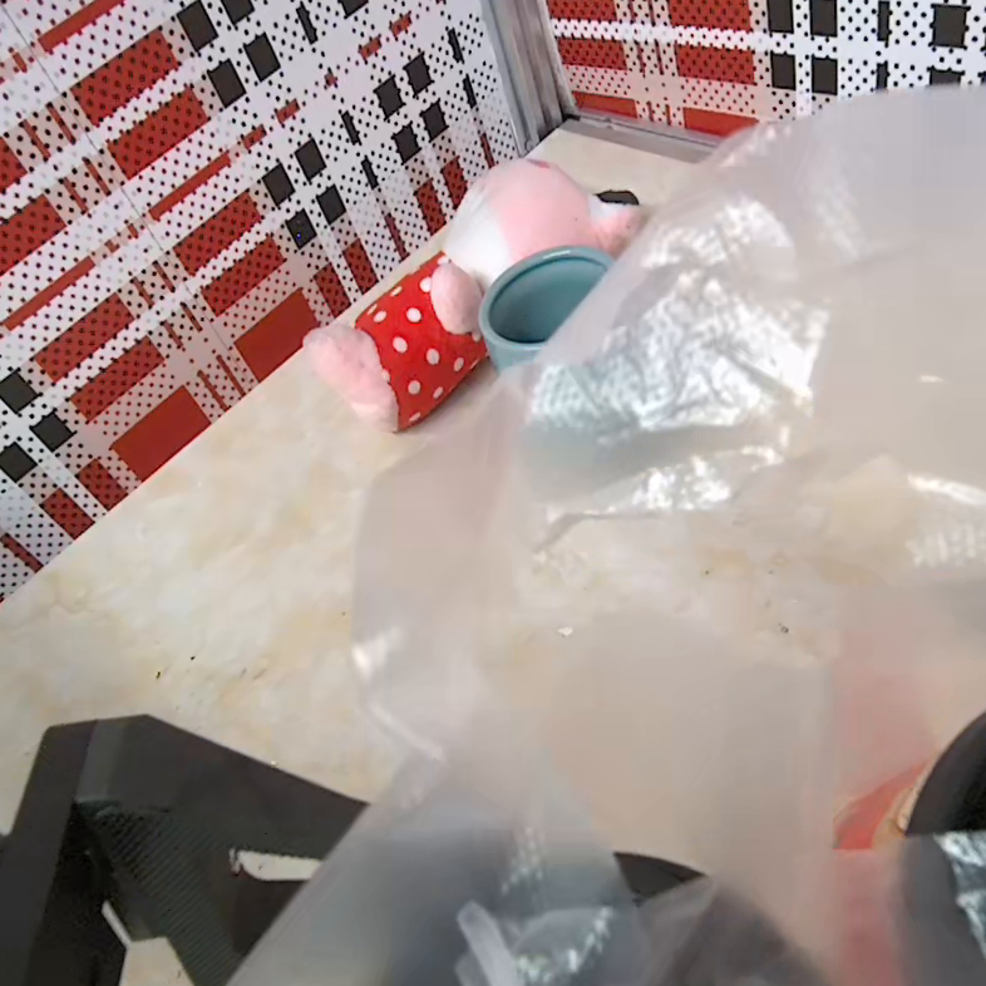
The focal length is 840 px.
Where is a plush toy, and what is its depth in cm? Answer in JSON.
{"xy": [399, 358], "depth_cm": 46.8}
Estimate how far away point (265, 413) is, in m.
0.57
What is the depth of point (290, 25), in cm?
57.1
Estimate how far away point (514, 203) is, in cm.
46.4
